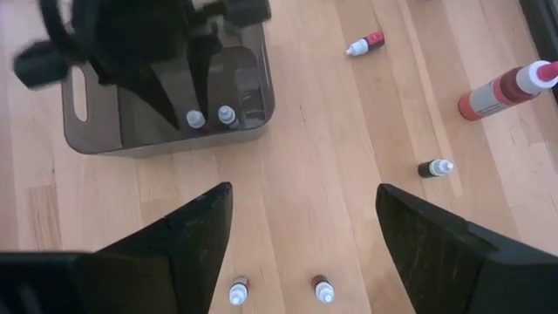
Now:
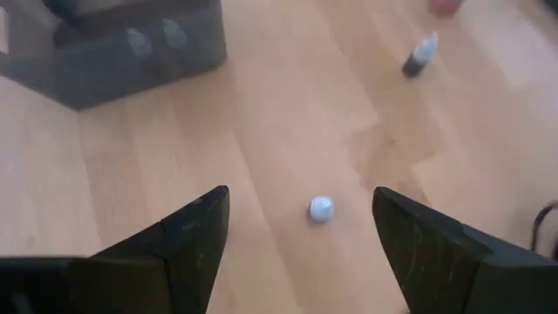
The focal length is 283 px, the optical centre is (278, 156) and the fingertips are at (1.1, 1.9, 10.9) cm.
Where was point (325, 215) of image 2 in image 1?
[327, 298]
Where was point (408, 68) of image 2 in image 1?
[423, 172]
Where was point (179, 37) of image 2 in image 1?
[230, 117]
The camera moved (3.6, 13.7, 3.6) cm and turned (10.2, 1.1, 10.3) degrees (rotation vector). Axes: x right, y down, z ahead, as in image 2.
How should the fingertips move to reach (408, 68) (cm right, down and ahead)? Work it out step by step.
Same point in image 1: (423, 172)
Lens distortion: small
Corrected for the turn = (423, 172) rotated by (-10.2, -1.1, -10.3) degrees = (424, 197)
Disparity in y = 197 - 68 = 129 px
Pixels from centre = 197 - 156 = 41 px
Depth = (focal length · move down - pixels from centre · move ahead) / disparity = (283 · 13.7 - 41 · 3.6) / 129 = (3877.1 - 147.6) / 129 = 3729.5 / 129 = 28.9 cm
Right of the camera = (x - centre x) · depth / focal length = (408 - 278) · 28.9 / 283 = 13.3 cm
Down from the camera = (y - centre y) · depth / focal length = (68 - 156) · 28.9 / 283 = -9.0 cm
From the fingertips = (right, down, depth) - fingertips = (13.3, -9.0, 28.9) - (1.1, 1.9, 10.9) = (12.2, -10.9, 18.0) cm
Is that point where the fingertips would close? no
